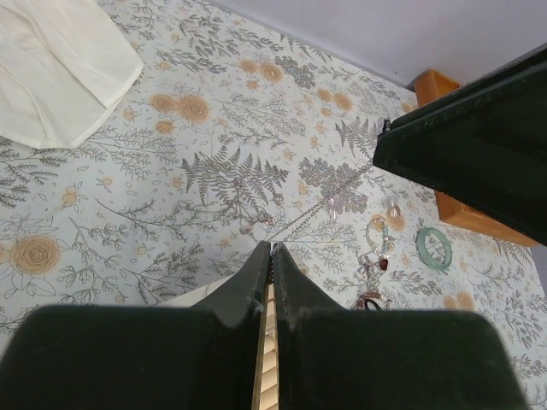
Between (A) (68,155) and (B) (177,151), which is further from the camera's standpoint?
(B) (177,151)

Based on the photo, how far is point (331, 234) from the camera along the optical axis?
48.6cm

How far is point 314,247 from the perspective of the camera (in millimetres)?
465

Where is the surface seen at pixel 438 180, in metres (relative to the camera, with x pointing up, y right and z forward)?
(0.010, 0.059, 0.119)

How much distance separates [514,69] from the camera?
108 millimetres

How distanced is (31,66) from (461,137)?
1.419ft

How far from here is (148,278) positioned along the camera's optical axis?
357mm

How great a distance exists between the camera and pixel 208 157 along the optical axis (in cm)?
44.6

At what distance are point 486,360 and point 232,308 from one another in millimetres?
56

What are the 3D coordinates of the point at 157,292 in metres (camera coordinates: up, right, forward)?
(-0.089, -0.126, 0.355)

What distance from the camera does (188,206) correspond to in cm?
40.8

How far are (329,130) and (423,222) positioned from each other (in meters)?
0.232

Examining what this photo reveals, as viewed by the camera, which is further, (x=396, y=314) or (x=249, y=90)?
(x=249, y=90)

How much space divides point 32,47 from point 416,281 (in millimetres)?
595

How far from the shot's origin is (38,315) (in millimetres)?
35

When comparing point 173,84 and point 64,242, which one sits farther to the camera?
point 173,84

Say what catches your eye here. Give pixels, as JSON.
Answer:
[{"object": "teal bracelet", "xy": [435, 248]}]

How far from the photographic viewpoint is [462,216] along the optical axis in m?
0.587
